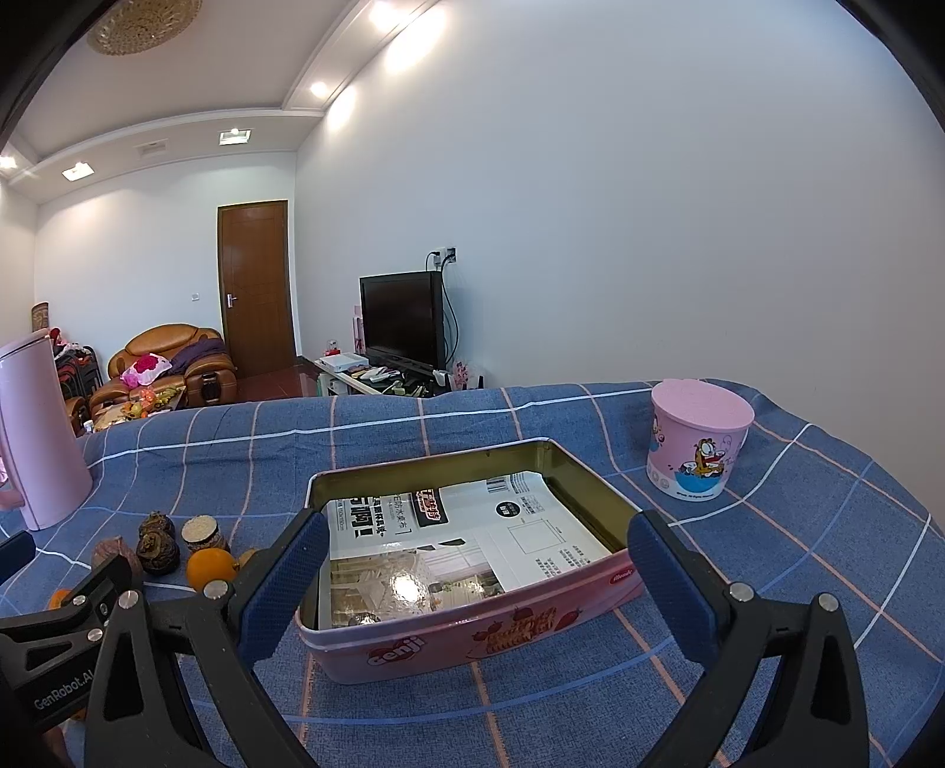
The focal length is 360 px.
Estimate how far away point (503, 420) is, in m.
0.35
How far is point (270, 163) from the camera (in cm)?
311.0
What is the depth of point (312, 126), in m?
2.69
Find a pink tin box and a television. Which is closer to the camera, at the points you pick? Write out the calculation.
Pink tin box: at (388, 649), depth ≈ 13.5 cm
Television: at (401, 308), depth ≈ 173.5 cm
Compare the depths: 13.5 < 173.5
Answer: pink tin box
